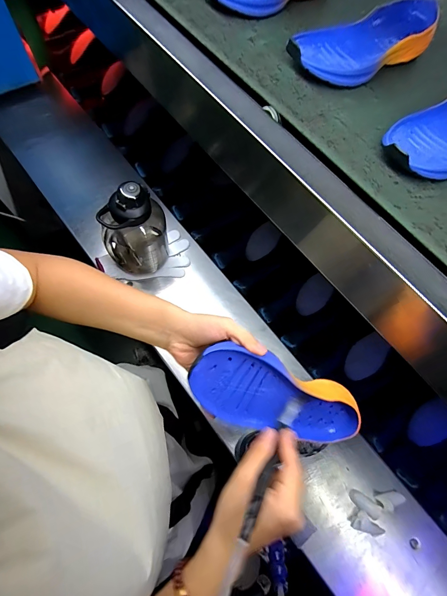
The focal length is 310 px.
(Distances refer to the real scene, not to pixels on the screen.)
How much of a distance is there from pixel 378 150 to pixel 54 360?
0.435 metres

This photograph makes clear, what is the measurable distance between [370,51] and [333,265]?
0.420 meters

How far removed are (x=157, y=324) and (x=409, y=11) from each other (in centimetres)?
57.8

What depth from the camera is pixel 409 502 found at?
62.2 centimetres

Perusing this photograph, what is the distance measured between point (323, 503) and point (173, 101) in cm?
159.0

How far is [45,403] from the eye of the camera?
8.93 inches

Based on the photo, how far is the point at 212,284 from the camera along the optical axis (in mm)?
752

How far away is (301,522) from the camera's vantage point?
0.874 feet

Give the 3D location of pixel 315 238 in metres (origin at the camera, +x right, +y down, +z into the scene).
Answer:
(0.240, -0.156, 0.800)

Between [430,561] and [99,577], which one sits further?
[430,561]

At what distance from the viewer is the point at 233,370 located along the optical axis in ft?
1.128

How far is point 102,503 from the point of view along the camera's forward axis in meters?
0.231

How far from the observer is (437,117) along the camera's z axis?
395 mm

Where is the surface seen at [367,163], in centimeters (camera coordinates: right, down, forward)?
(17.6, -16.5, 37.4)

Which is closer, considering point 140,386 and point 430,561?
point 140,386

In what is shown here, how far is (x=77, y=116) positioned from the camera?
0.944m

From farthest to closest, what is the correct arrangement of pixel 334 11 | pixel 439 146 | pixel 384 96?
1. pixel 334 11
2. pixel 384 96
3. pixel 439 146

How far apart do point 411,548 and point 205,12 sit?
1.014m

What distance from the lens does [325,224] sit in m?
0.777

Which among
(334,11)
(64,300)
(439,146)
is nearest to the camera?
(64,300)

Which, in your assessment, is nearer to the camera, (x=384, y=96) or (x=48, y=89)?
(x=384, y=96)

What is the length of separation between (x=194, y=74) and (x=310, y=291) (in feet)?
1.788

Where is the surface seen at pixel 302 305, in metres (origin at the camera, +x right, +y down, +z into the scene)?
(0.203, 0.019, 0.785)
